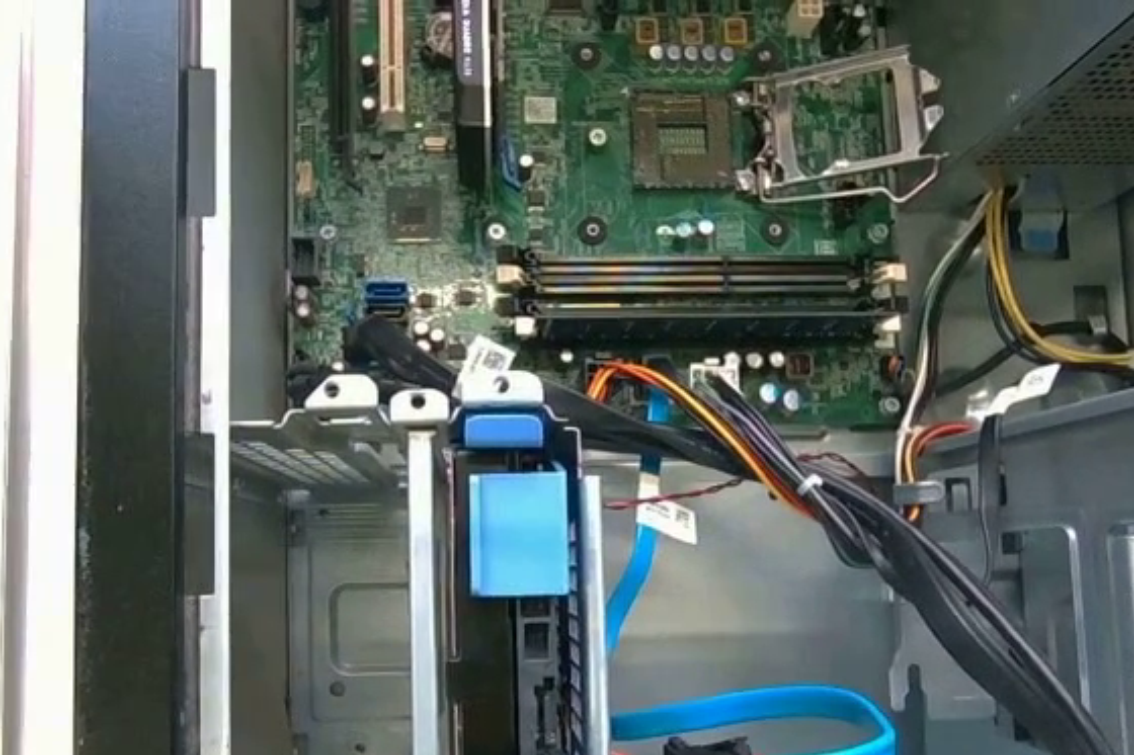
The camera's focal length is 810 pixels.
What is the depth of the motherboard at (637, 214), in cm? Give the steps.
Actual size ≈ 24.3 cm
Edge pixels: (294, 214), (892, 214)
Size in the image = 892 - 294 = 598 px
Depth = focal length * actual size / size in the image = 810 * 24.3 / 598 = 32.9 cm
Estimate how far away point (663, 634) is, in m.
0.33
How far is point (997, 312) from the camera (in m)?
0.31
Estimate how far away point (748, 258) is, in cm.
31.9
